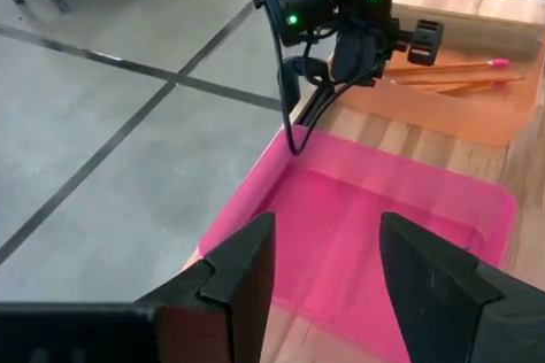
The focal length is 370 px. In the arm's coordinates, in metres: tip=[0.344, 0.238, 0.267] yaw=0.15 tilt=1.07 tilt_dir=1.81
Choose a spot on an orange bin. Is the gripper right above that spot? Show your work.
Orange bin: at (480, 115)
Where the gripper would land: below the picture
Offset right in the picture ≈ 0.174 m
Offset up in the picture ≈ 0.288 m
Picture right, in the arm's axes = (cos(yaw), sin(yaw)) = (cos(0.15), sin(0.15)) = (0.989, 0.149)
Picture up, in the arm's axes = (-sin(yaw), cos(yaw)) = (-0.149, 0.989)
Move = offset right × picture right + offset up × picture up = 0.174 × (0.989, 0.149) + 0.288 × (-0.149, 0.989) = (0.129, 0.311) m
Target = tip + move = (0.344, 0.238) + (0.129, 0.311) = (0.473, 0.549) m
Distance to move = √(0.129² + 0.311²) = 0.337 m
Lined up (within 0.02 m)? 0.337 ≥ 0.02, so no
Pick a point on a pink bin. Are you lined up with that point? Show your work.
Pink bin: at (329, 190)
Where the gripper would land: below the picture
Offset right in the picture ≈ -0.018 m
Offset up in the picture ≈ 0.222 m
Picture right, in the arm's axes = (cos(yaw), sin(yaw)) = (cos(0.15), sin(0.15)) = (0.989, 0.149)
Picture up, in the arm's axes = (-sin(yaw), cos(yaw)) = (-0.149, 0.989)
Move = offset right × picture right + offset up × picture up = -0.018 × (0.989, 0.149) + 0.222 × (-0.149, 0.989) = (-0.051, 0.217) m
Target = tip + move = (0.344, 0.238) + (-0.051, 0.217) = (0.293, 0.455) m
Distance to move = √((-0.051)² + 0.217²) = 0.223 m
Lined up (within 0.02 m)? 0.223 ≥ 0.02, so no
